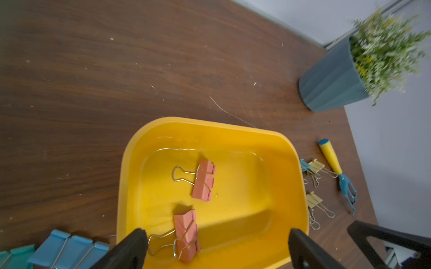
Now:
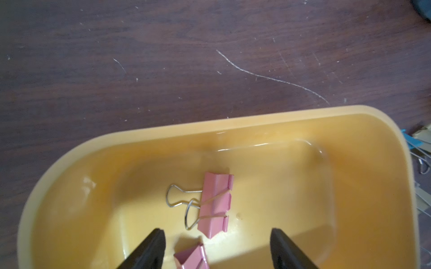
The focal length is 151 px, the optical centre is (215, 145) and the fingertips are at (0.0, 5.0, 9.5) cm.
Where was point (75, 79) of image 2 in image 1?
[126, 90]
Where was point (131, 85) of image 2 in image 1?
[159, 102]
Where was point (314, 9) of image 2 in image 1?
[258, 90]
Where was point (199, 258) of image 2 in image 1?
[191, 218]
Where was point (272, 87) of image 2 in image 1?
[237, 122]
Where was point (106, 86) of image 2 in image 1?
[144, 99]
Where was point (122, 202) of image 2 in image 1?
[143, 174]
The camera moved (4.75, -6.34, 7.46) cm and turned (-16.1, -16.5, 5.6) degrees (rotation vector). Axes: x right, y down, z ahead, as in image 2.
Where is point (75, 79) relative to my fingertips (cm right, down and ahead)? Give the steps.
In image 1: (126, 90)
Lens distortion: small
Without the rotation = (126, 90) rotated by (16.1, 16.5, -5.6) degrees = (163, 54)
Disparity in x = 163 - 75 = 88 px
Pixels from centre = 163 - 215 = -52 px
Depth = (focal length × move right - pixels from centre × move ahead) / disparity = (151 × 4.75 - (-52) × 7.46) / 88 = (717.25 - (-387.92)) / 88 = 1105.17 / 88 = 12.6 cm
Right of the camera ≈ -11.7 cm
Down from the camera ≈ -5.2 cm
Offset = (right, down, depth) - fingertips = (-11.7, -5.2, 12.6) - (0.0, 5.0, 9.5) = (-11.7, -10.2, 3.1) cm
Would the fingertips close on that exact spot? no
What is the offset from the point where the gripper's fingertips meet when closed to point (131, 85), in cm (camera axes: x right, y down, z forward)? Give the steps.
In image 1: (159, 102)
Lens distortion: small
Without the rotation = (159, 102) rotated by (16.1, 16.5, -5.6) degrees = (195, 60)
Disparity in x = 195 - 131 = 64 px
Pixels from centre = 195 - 215 = -20 px
Depth = (focal length × move right - pixels from centre × move ahead) / disparity = (151 × 4.75 - (-20) × 7.46) / 64 = (717.25 - (-149.2)) / 64 = 866.45 / 64 = 13.5 cm
Right of the camera ≈ -7.6 cm
Down from the camera ≈ -5.1 cm
Offset = (right, down, depth) - fingertips = (-7.6, -5.1, 13.5) - (0.0, 5.0, 9.5) = (-7.6, -10.1, 4.0) cm
Would the fingertips close on that exact spot? no
